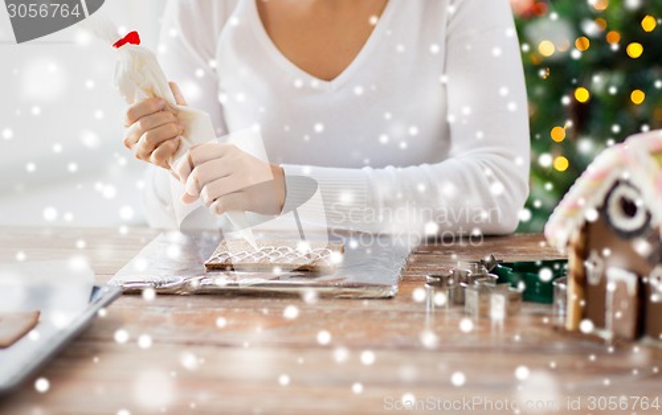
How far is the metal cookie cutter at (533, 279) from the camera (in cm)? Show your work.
Edges: (489, 271), (566, 269)
Real size across the view: about 9.0 cm
Apparent size = sqrt((566 - 489)^2 + (271 - 269)^2) = 77 px
Focal length: about 840 px
Depth = focal length * real size / apparent size = 840 * 9.0 / 77 = 98.2 cm
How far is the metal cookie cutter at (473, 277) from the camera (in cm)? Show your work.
Edges: (464, 259), (464, 305)
Real size across the view: about 5.2 cm
Apparent size = 305 - 259 = 46 px
Depth = focal length * real size / apparent size = 840 * 5.2 / 46 = 95.0 cm
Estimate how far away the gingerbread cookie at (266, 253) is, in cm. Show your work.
Edges: (211, 255), (342, 256)
Real size across the view: about 16.7 cm
Apparent size = sqrt((342 - 211)^2 + (256 - 255)^2) = 131 px
Depth = focal length * real size / apparent size = 840 * 16.7 / 131 = 107.1 cm
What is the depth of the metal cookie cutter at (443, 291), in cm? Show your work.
Edges: (425, 293), (462, 293)
Real size across the view: about 4.1 cm
Apparent size = 462 - 425 = 37 px
Depth = focal length * real size / apparent size = 840 * 4.1 / 37 = 93.1 cm
